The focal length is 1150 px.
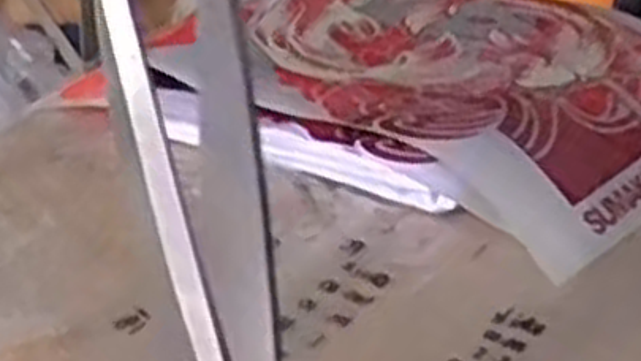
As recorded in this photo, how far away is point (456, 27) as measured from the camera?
794 millimetres

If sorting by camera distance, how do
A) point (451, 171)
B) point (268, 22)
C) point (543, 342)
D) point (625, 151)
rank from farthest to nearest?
1. point (268, 22)
2. point (625, 151)
3. point (451, 171)
4. point (543, 342)

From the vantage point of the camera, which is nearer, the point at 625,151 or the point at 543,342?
the point at 543,342

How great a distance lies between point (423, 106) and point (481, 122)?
0.115 ft

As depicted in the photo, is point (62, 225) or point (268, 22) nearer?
point (62, 225)

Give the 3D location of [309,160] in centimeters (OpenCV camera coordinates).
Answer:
(-0.7, -1.2, 69.2)

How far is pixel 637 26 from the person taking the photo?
2.598 ft

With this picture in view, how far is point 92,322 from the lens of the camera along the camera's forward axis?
57.8cm

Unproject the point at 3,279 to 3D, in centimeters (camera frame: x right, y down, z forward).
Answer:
(-17.1, 5.4, 61.0)

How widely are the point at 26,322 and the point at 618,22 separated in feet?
1.469

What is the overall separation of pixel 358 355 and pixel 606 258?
15.3 cm

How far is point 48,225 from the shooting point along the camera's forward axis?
660 mm

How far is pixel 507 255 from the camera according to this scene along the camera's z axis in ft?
2.057

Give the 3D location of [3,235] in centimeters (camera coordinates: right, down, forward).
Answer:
(-18.2, 3.2, 64.9)

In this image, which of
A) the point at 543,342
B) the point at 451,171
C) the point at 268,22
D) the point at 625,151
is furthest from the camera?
the point at 268,22

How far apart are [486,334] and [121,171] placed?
0.900 feet

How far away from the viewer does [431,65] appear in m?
0.733

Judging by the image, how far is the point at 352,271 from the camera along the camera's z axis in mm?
617

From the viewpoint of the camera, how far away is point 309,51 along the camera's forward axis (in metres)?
0.773

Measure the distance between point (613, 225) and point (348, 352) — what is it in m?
0.179

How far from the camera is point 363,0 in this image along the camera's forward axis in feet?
2.789

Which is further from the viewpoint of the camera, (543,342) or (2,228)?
(2,228)

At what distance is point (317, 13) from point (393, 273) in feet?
0.874
